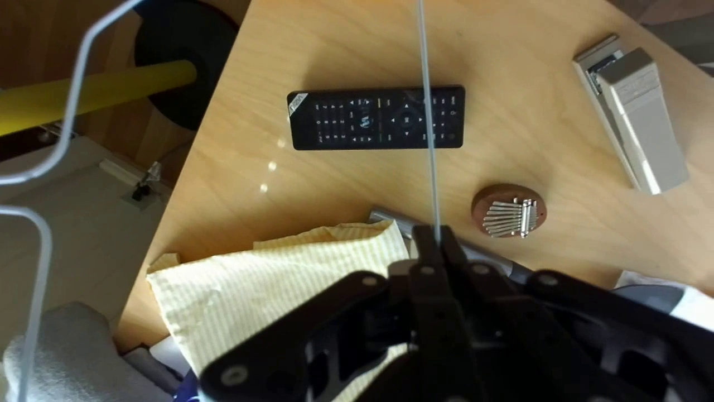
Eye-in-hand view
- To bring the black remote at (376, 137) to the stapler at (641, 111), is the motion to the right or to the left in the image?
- right
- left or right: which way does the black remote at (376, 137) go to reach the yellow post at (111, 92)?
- left
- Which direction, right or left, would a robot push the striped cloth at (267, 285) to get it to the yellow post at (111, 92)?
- left
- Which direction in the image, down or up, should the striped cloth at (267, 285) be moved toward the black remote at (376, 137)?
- up
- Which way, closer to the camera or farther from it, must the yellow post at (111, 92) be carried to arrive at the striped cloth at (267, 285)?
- closer
